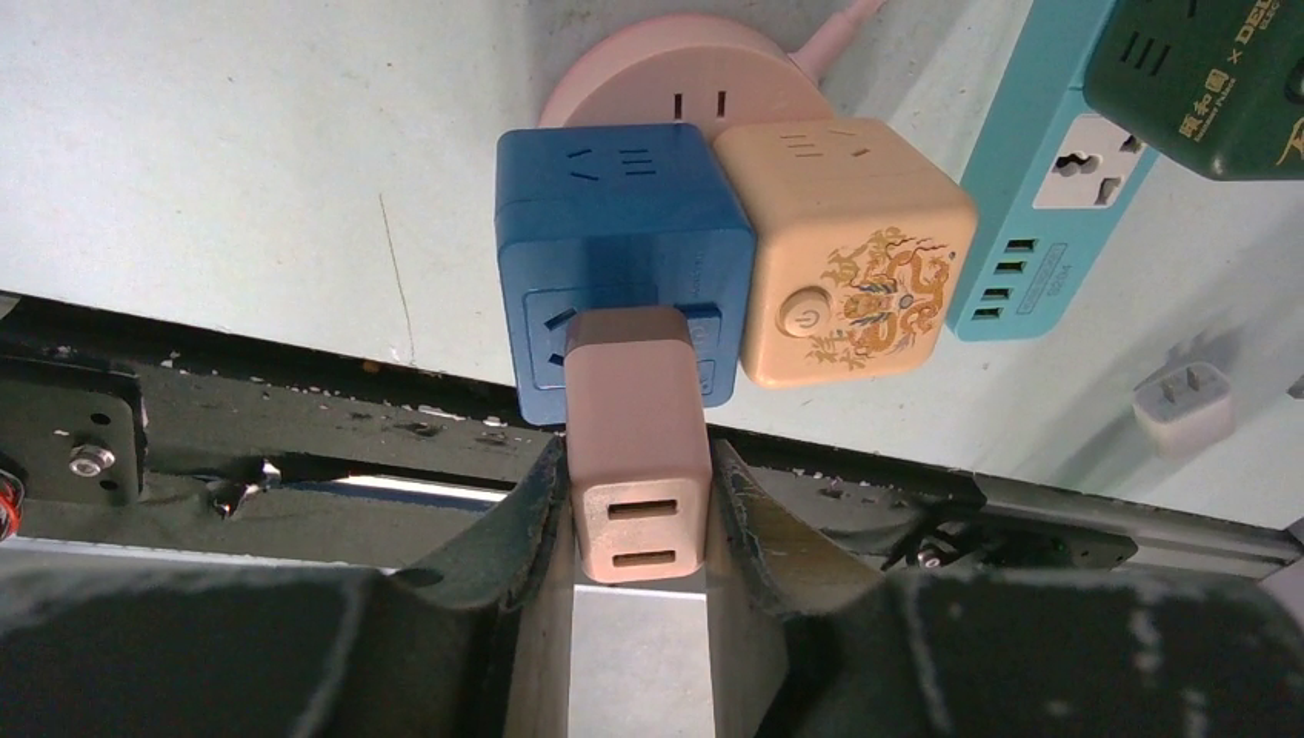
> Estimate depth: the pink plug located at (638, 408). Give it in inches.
4.8
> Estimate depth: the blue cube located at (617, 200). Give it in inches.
5.9
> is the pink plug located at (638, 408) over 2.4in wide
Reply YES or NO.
NO
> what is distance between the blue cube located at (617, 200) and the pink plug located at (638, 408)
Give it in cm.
5.4
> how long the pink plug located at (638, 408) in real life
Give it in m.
0.054
